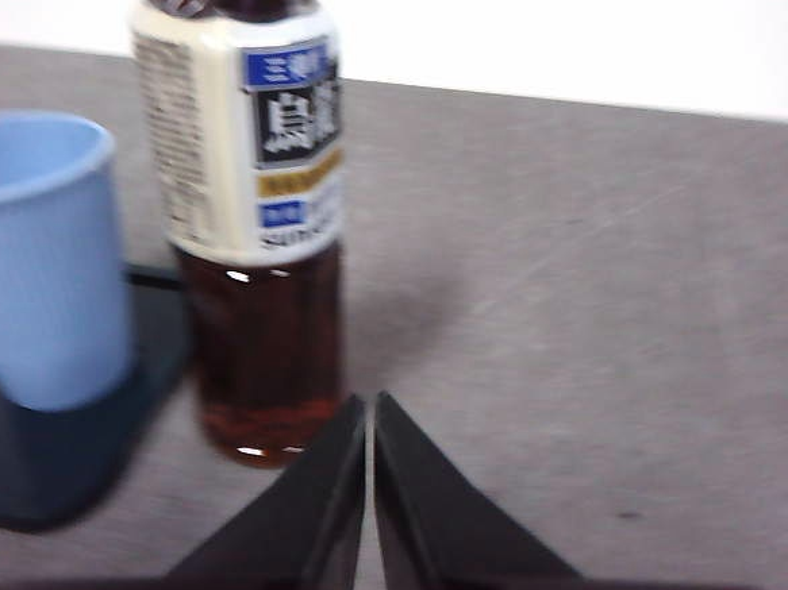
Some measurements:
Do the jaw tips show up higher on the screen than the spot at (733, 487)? Yes.
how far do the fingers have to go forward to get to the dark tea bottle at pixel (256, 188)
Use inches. 3.4 inches forward.
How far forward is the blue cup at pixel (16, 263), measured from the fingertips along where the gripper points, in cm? 10.0 centimeters.
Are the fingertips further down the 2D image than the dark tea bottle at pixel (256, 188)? Yes.
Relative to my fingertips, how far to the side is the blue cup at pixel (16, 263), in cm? It's 12.5 centimeters to the left.
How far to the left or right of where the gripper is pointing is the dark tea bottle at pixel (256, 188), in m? It comes to 0.036 meters to the left.
